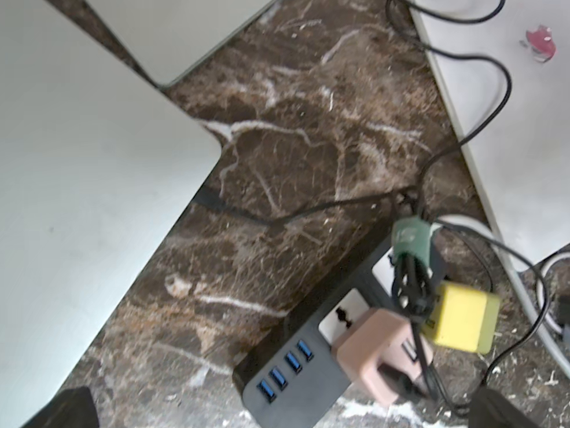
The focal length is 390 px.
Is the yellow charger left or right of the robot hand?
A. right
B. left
A.
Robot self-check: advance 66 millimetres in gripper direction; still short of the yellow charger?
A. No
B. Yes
B.
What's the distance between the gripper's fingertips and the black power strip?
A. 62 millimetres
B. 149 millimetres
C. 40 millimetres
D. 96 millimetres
B.
